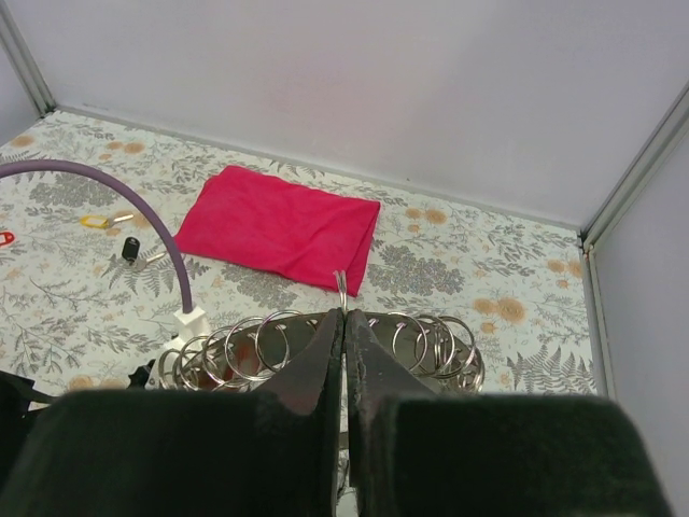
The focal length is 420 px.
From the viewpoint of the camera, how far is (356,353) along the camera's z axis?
10.1 cm

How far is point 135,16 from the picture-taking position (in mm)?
737

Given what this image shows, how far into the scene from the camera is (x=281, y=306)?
2.016ft

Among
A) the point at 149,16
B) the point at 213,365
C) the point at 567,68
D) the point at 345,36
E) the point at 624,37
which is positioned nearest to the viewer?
the point at 213,365

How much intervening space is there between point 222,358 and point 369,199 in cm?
59.1

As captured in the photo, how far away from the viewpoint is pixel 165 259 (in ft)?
2.153

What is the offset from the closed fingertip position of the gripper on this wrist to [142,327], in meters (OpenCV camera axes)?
(-0.281, 0.070, 0.424)

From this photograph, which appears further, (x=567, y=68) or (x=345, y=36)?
(x=345, y=36)

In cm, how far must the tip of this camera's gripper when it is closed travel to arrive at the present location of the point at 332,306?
47.5

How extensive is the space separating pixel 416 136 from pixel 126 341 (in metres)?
0.575

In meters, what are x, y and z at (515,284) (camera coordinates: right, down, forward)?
(0.269, 0.035, 0.678)

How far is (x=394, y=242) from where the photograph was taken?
71.9 centimetres

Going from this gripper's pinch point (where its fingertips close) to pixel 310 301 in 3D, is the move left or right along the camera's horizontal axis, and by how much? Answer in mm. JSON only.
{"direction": "left", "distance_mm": 55}

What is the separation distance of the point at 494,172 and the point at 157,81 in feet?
2.215

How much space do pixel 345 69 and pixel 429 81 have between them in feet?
0.468

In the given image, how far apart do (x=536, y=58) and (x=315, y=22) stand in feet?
1.125

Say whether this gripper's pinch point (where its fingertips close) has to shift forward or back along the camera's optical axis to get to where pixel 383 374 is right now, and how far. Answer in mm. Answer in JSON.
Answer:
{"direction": "back", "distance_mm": 63}

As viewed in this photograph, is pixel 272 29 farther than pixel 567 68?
Yes

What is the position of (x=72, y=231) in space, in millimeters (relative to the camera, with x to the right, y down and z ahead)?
(-448, -53, 679)

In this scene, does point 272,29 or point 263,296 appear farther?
point 272,29

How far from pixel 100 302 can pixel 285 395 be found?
0.623 metres

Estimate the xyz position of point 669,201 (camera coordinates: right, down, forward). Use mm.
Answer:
(464, -89, 602)

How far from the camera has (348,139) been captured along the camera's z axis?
0.807m

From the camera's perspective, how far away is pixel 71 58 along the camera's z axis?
0.840 metres

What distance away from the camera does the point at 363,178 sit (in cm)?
83.3

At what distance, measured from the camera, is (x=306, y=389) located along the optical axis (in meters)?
0.078

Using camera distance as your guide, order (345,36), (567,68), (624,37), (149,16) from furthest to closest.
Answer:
(149,16) → (345,36) → (567,68) → (624,37)
